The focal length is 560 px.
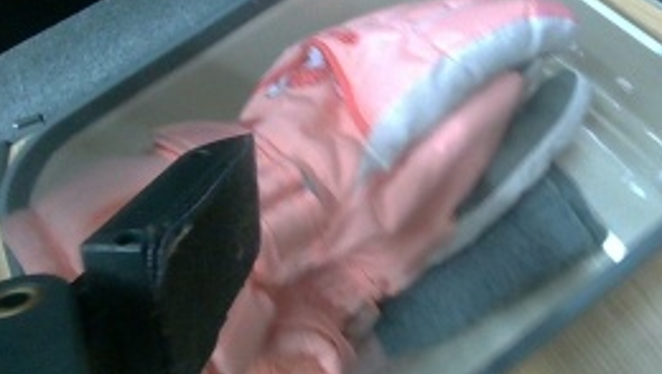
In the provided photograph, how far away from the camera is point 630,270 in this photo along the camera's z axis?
6.04 inches

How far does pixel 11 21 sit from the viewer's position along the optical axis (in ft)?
4.25

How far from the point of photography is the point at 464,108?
0.605ft

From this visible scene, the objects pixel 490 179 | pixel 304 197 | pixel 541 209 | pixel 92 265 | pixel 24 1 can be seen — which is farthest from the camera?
pixel 24 1

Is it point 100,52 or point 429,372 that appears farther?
point 100,52

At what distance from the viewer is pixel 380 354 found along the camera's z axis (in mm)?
253

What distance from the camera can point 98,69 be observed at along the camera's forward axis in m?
1.29

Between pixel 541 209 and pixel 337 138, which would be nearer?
pixel 337 138

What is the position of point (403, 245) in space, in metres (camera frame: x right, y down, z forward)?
(0.025, 0.020, 0.187)

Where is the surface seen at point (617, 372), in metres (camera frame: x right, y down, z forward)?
(0.118, 0.077, 0.219)

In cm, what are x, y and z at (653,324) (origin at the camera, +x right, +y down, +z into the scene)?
(13.6, 5.9, 22.1)

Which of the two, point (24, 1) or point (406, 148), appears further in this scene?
point (24, 1)

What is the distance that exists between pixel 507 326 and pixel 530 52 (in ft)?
0.39

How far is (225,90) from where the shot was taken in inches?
11.14

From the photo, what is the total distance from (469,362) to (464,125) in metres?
0.11

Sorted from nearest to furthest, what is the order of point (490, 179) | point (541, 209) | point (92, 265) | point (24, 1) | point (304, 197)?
point (92, 265) → point (304, 197) → point (490, 179) → point (541, 209) → point (24, 1)

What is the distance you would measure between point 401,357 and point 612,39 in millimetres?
176

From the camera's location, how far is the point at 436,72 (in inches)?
7.00

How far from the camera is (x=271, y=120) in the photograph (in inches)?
6.81

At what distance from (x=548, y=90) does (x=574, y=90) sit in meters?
0.01

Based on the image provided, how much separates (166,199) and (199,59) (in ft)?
0.70

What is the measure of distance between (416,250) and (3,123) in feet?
4.40

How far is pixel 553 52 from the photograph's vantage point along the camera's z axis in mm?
198
